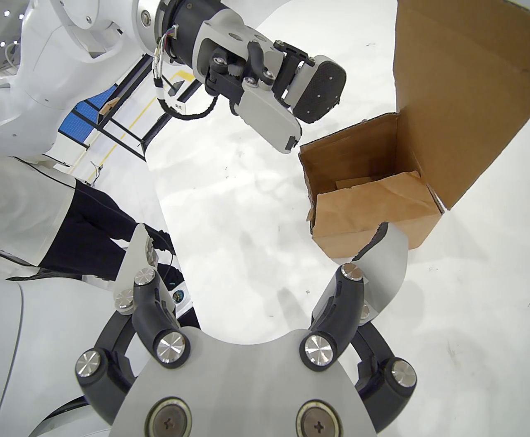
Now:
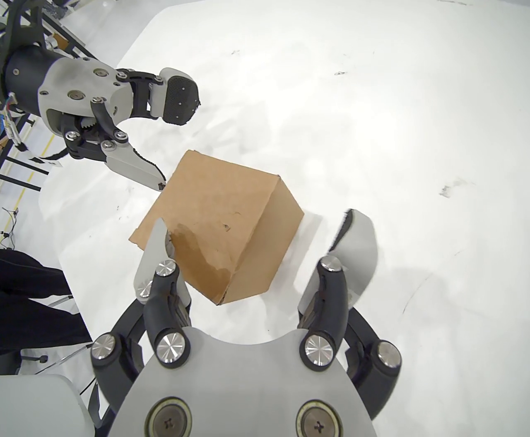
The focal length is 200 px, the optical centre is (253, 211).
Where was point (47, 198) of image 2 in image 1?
[152, 155]
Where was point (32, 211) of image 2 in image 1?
[114, 170]
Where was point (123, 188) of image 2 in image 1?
[231, 157]
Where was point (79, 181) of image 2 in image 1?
[187, 146]
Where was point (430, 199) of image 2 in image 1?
out of view
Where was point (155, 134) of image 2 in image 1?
hidden
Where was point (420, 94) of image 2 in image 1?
out of view
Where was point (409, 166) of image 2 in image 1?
out of view
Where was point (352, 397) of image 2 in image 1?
on the gripper
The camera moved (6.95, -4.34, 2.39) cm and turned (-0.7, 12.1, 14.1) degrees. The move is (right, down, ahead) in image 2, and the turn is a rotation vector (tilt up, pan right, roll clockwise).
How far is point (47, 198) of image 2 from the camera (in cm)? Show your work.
Same point in image 1: (152, 155)
Lens distortion: too large to triangulate
Depth ≈ 45.4 cm
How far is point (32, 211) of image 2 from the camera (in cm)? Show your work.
Same point in image 1: (114, 170)
Lens distortion: too large to triangulate
Depth ≈ 205.6 cm
